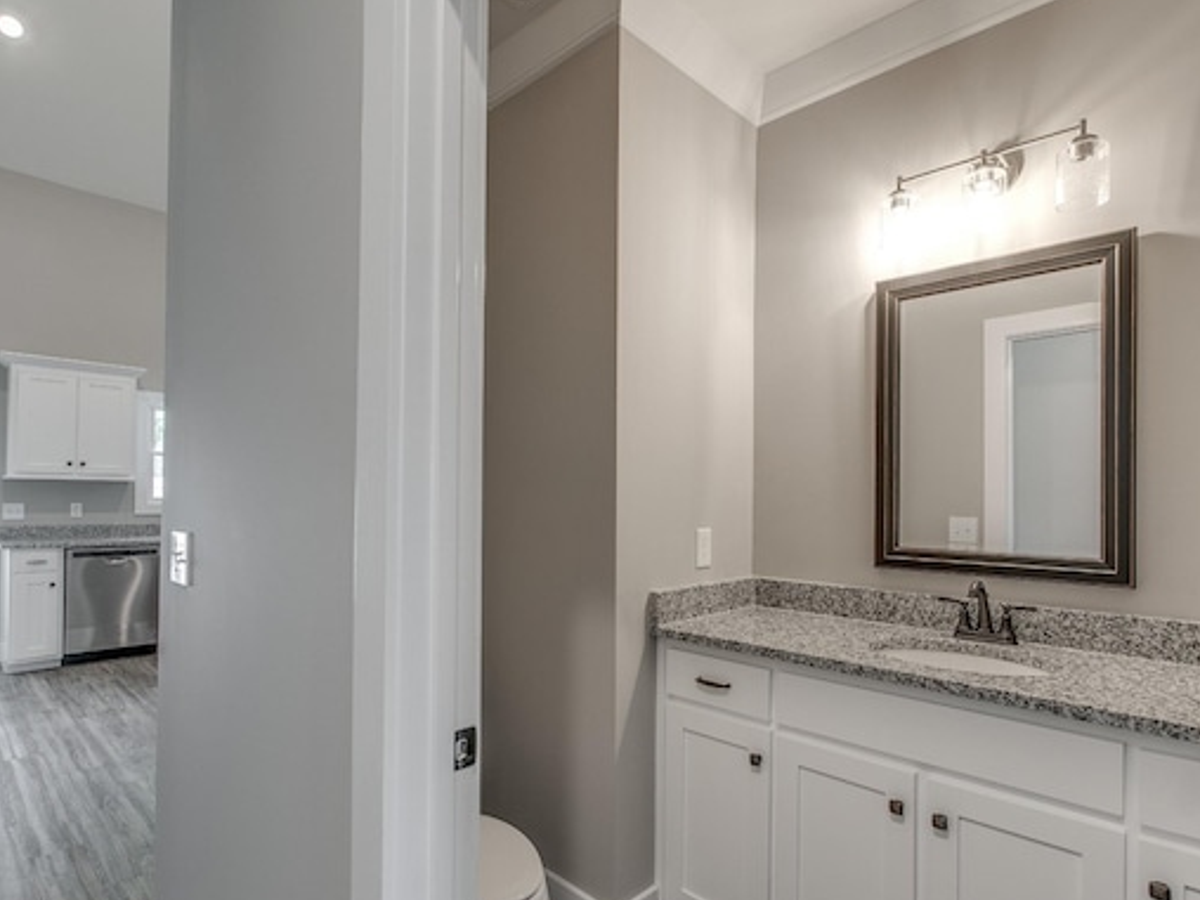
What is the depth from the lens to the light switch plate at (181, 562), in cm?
152.9
